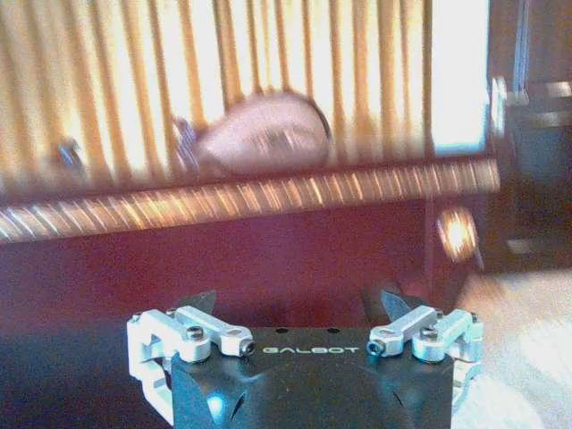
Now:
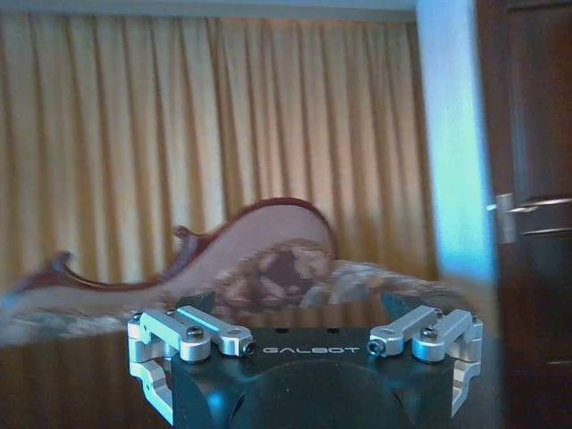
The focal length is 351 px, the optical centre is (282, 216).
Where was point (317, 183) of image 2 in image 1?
[317, 75]
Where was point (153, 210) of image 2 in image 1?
[152, 98]
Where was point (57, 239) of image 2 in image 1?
[61, 127]
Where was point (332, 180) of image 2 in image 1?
[332, 73]
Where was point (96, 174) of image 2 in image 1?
[92, 59]
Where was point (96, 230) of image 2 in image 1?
[97, 117]
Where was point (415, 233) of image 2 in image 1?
[412, 131]
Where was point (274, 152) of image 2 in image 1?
[274, 40]
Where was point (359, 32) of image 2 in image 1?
out of view
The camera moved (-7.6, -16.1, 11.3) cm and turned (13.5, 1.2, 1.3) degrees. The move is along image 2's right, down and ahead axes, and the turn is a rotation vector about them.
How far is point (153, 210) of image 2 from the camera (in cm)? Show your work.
Match in image 1: (152, 98)
Lens distortion: small
Corrected for the turn = (152, 98) rotated by (-13.5, -1.2, -1.3) degrees = (148, 187)
Disparity in y = 187 − 210 = -23 px
Pixels from centre = 187 − 216 = -29 px
Depth = (focal length × move down − pixels from centre × move ahead) ÷ disparity = (351 × (-16.1) − (-29) × 11.3) ÷ (-23) = (-5651.1 − (-327.7)) ÷ (-23) = -5323.4 ÷ (-23) = 231.5 cm
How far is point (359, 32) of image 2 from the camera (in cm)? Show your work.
Match in image 1: out of view, so can't triangulate
Estimated depth ≈ 260.4 cm
